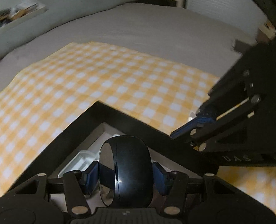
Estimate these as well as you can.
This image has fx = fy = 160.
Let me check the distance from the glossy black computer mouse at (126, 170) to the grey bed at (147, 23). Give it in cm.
78.9 centimeters
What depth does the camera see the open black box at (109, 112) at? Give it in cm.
20.8 centimeters
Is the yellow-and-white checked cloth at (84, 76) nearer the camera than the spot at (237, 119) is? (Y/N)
N
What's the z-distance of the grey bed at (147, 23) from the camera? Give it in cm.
71.9 centimeters
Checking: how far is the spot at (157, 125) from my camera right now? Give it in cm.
27.0 centimeters
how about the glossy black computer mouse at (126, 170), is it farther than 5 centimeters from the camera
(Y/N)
Y
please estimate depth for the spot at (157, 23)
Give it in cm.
73.2 centimeters
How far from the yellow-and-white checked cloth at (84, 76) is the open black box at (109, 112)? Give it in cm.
20.5 centimeters
